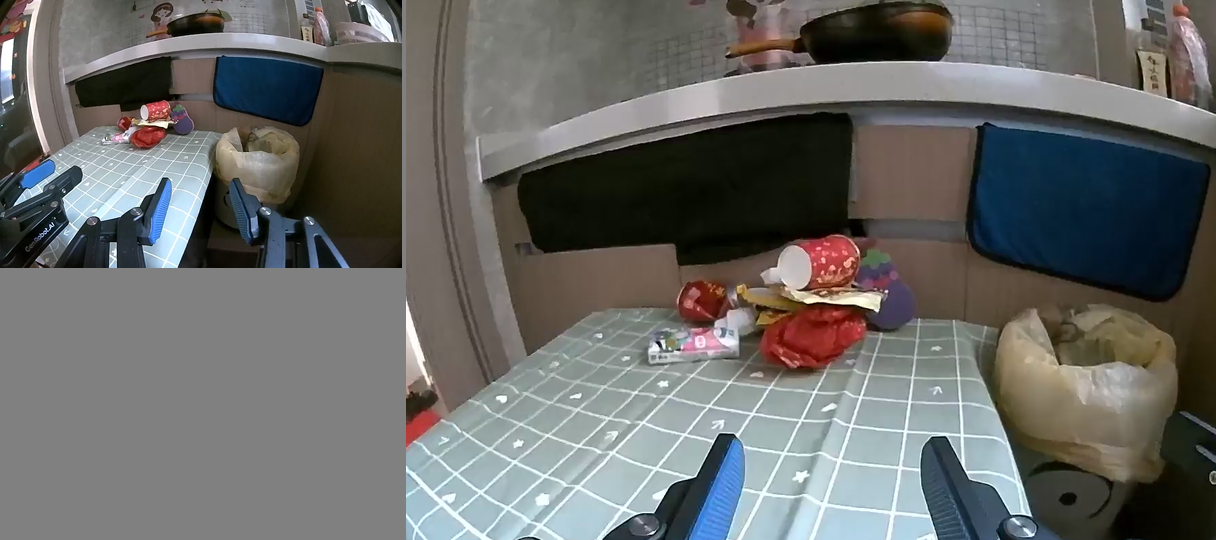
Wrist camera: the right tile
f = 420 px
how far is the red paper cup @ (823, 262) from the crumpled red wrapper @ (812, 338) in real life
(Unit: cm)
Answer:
9.1 cm
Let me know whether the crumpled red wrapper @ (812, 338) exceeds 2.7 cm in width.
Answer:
yep
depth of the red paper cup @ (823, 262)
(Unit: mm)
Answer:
468 mm
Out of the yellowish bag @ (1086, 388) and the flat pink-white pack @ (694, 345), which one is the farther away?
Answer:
the flat pink-white pack
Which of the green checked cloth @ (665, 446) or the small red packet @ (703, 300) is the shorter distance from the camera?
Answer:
the green checked cloth
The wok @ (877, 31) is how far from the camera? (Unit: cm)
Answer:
60.5 cm
